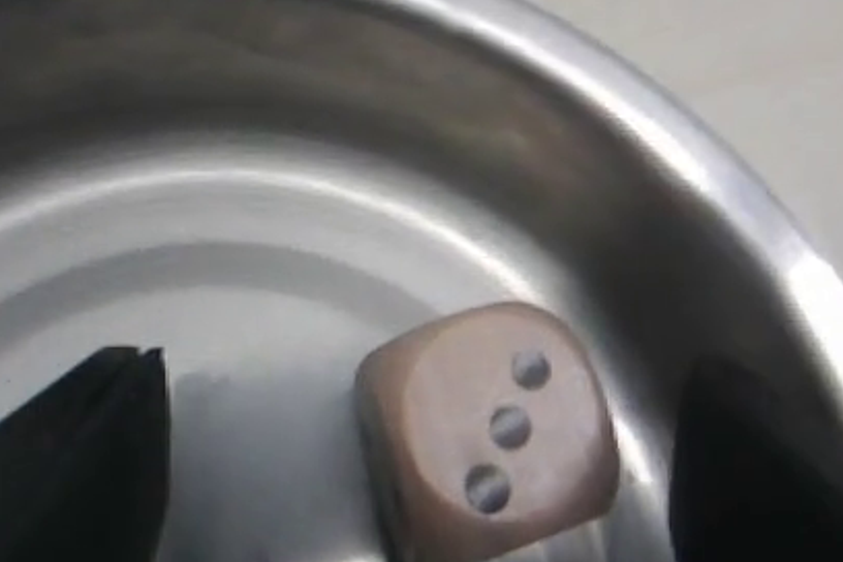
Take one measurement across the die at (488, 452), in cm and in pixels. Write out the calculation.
Physical span ≈ 2.9 cm
Opposite edges: (447, 319), (518, 546)
Apparent span = √((518 - 447)² + (546 - 319)²) = 238 px
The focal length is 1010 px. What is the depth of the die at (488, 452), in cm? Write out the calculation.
Distance from the camera = focal length × physical span / apparent span = 1010 × 2.9 / 238 = 12.3 cm
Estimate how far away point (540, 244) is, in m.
0.16
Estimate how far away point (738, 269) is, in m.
0.13
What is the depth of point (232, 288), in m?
0.16
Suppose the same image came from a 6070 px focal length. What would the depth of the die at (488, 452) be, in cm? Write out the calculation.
Distance from the camera = focal length × physical span / apparent span = 6070 × 2.9 / 238 = 74.0 cm
